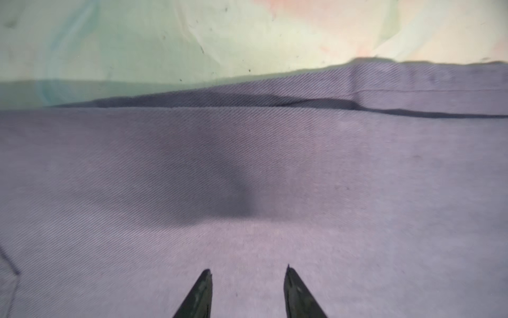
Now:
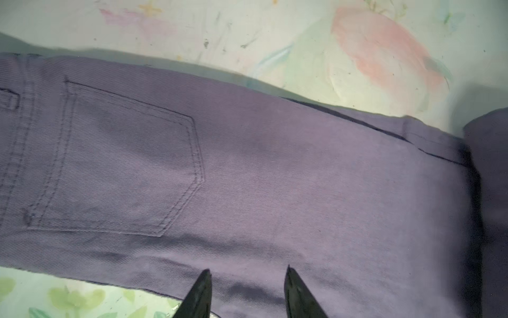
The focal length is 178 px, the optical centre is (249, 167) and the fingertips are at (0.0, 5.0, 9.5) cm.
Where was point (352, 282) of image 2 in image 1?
out of view
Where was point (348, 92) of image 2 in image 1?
[231, 47]
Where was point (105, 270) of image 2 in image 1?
out of view
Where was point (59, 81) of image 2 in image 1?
out of view
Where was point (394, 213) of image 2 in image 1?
[358, 241]
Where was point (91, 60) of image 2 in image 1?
out of view
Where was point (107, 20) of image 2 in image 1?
out of view
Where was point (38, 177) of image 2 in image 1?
out of view
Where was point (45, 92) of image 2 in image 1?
out of view
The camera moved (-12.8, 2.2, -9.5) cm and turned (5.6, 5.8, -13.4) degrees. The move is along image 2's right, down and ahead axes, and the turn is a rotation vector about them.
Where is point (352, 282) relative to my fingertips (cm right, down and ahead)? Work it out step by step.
In image 1: out of view, so can't triangulate
Estimated depth ≈ 22.3 cm
Right of the camera ≈ 13.0 cm
Down from the camera ≈ 13.5 cm
Offset = (right, down, depth) − fingertips = (13.0, 13.5, 22.3) − (0.0, 5.0, 9.5) = (13.0, 8.5, 12.8) cm
If I closed now, would that point be between the fingertips? no
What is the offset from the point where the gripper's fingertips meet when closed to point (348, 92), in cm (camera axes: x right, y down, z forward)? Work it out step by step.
In image 1: (231, 47)
Lens distortion: small
With the camera's turn undone = (231, 47) rotated by (-5.6, -5.8, 13.4) degrees = (239, 67)
Disparity in x = 239 − 348 = -109 px
Pixels from centre = 239 − 249 = -10 px
Depth = (focal length × move right − pixels from centre × move ahead) / disparity = (178 × (-12.8) − (-10) × (-9.5)) / (-109) = (-2278.4 − 95) / (-109) = -2373.4 / (-109) = 21.8 cm
Right of the camera ≈ 12.1 cm
Down from the camera ≈ -8.6 cm
Offset = (right, down, depth) − fingertips = (12.1, -8.6, 21.8) − (0.0, 5.0, 9.5) = (12.1, -13.6, 12.3) cm
If I closed now, would that point be between the fingertips? no
